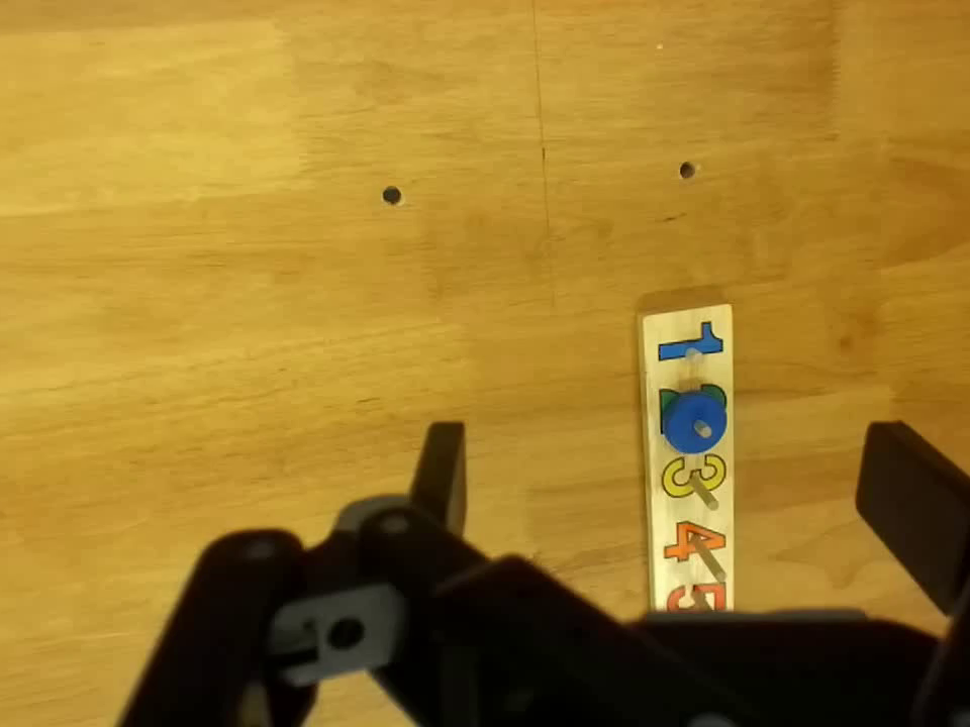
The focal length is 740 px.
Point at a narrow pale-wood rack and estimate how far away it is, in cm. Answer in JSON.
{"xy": [670, 372], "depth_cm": 43.3}
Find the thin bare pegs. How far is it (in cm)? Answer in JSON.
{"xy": [706, 495], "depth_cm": 44.1}
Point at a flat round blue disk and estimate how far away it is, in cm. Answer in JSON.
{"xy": [683, 415], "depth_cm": 43.2}
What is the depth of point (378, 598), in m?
0.109
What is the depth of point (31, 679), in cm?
42.7
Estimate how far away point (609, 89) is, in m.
0.392
